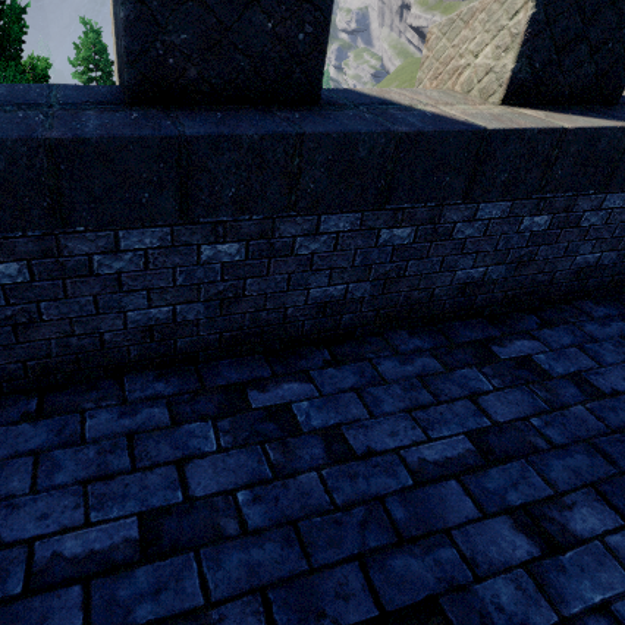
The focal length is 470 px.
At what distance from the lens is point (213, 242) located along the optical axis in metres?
2.94

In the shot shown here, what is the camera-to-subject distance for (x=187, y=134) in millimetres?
2467

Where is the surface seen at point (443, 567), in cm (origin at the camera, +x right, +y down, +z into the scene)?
(64, 127, 257)

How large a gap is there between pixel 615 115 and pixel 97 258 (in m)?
4.26

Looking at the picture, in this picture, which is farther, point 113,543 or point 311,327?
point 311,327

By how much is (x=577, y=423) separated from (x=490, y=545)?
1.31 m

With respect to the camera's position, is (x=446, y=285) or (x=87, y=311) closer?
(x=87, y=311)

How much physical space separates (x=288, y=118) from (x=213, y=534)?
2.48 m

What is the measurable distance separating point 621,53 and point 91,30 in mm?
36827

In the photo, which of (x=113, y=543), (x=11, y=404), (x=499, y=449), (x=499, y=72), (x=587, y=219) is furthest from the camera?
(x=587, y=219)

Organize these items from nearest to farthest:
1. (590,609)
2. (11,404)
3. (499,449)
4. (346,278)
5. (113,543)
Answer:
(113,543) → (590,609) → (11,404) → (499,449) → (346,278)

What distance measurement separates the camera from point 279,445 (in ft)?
9.88

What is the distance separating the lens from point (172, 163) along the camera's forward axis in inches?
99.3

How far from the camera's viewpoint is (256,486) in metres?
2.75

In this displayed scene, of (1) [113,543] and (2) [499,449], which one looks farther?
(2) [499,449]

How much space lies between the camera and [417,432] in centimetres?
328

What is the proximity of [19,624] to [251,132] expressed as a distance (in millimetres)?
2640

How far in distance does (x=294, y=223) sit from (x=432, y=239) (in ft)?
3.91

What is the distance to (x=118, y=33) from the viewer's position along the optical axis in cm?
285

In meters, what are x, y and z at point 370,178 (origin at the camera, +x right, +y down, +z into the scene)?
(0.37, -0.90, 3.13)

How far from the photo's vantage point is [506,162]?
3537mm

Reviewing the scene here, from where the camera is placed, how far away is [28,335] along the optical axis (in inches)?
110

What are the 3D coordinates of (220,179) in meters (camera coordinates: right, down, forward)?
(-0.55, -0.80, 2.70)
